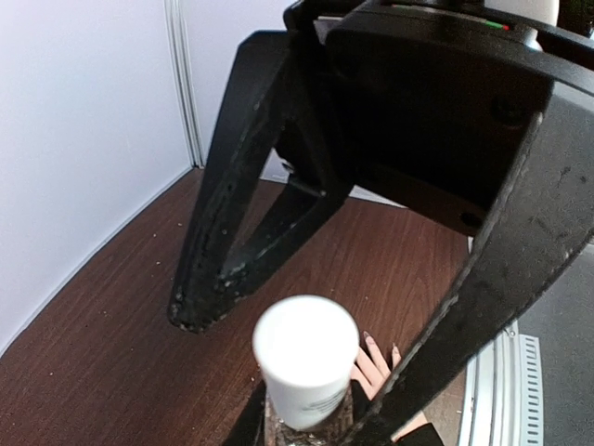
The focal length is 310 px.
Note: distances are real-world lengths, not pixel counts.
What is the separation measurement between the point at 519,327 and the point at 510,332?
0.070ft

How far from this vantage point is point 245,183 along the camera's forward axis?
0.073 m

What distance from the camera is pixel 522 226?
3.8 centimetres

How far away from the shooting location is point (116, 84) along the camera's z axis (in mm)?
532

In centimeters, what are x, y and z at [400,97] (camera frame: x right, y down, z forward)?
(2.3, -3.3, 6.8)

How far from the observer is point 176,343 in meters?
0.409

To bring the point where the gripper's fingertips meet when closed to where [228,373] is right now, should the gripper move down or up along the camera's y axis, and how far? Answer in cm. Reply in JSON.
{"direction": "down", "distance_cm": 13.3}

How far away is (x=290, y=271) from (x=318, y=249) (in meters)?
0.074

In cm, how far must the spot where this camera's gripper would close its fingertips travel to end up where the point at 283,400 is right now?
4.9

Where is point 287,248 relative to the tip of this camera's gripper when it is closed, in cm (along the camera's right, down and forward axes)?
(-0.7, -4.8, 0.8)

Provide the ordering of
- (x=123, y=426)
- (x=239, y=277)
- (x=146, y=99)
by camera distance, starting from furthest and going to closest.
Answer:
(x=146, y=99) > (x=123, y=426) > (x=239, y=277)

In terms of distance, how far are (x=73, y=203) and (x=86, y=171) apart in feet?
0.228

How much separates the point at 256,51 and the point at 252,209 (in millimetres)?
595

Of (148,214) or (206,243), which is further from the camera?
(148,214)

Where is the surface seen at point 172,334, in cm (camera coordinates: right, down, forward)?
(-19.8, 15.1, 42.1)

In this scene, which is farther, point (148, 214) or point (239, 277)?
point (148, 214)

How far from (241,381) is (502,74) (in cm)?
41.1

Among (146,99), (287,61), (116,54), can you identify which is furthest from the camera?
(146,99)

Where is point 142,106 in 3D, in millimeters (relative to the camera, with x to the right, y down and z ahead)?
(-379, -293, 620)

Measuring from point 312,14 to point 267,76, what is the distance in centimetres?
3.4

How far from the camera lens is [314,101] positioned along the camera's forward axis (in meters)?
0.081

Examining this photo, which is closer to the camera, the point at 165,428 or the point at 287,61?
the point at 287,61

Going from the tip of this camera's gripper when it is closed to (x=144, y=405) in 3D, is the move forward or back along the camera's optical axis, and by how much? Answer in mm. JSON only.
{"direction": "forward", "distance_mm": 238}

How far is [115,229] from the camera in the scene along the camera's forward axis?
614 millimetres

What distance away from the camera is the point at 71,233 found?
1.670 feet

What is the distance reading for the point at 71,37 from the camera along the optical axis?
392mm

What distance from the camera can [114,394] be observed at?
13.25 inches
